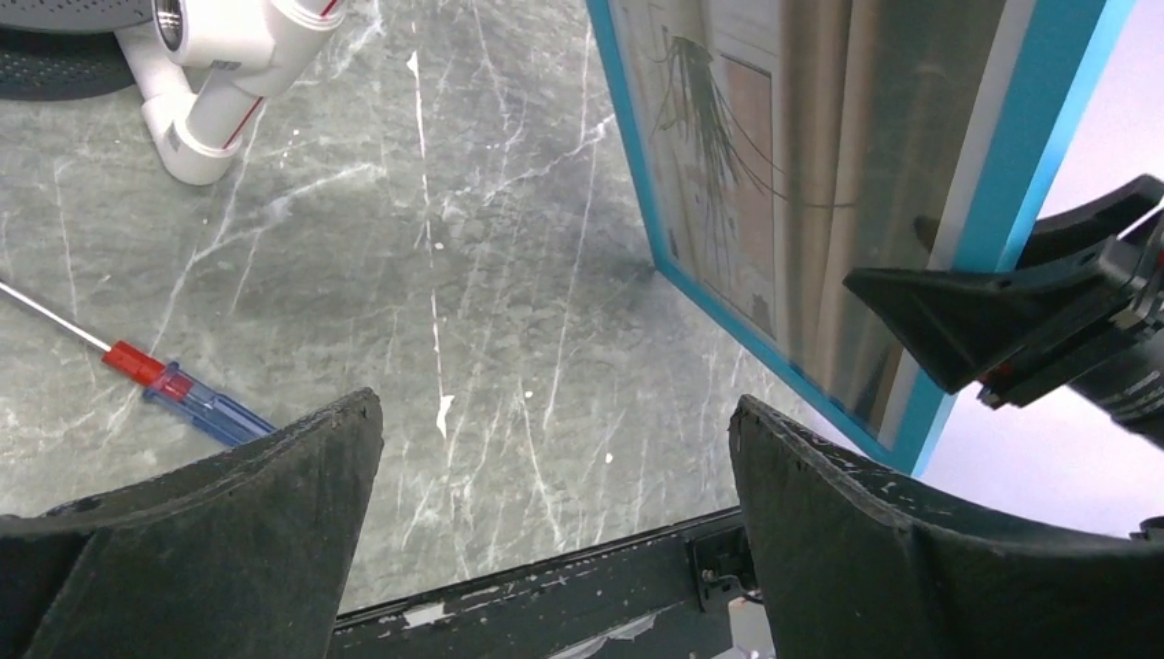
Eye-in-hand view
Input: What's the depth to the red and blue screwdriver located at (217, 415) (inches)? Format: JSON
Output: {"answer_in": 12.8}
